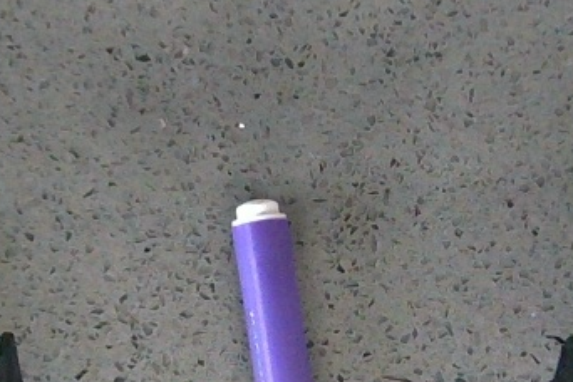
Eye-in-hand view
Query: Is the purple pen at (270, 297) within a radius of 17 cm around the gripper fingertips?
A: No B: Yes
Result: B
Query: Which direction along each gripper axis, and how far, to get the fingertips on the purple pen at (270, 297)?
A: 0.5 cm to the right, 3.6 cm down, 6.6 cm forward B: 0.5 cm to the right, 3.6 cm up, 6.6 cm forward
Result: A
